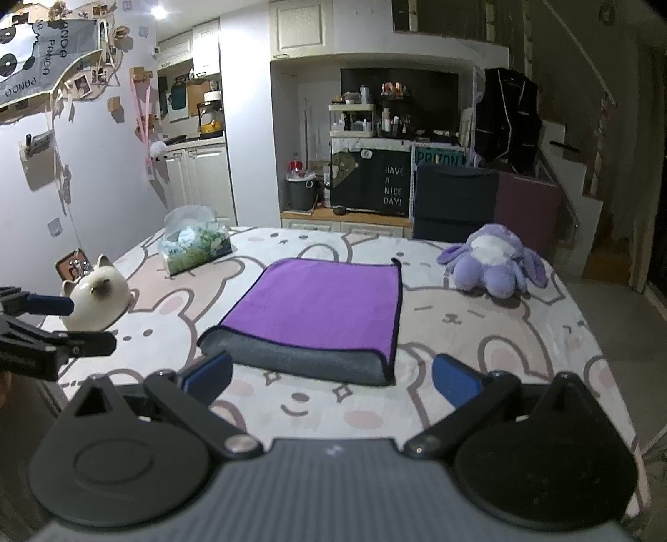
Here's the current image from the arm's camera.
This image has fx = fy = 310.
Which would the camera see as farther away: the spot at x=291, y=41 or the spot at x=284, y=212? The spot at x=284, y=212.
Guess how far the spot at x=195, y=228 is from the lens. ~69 cm.
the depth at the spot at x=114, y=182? ~97 cm.
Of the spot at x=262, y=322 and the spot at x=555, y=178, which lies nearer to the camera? The spot at x=262, y=322.
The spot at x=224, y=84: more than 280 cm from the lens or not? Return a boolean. False
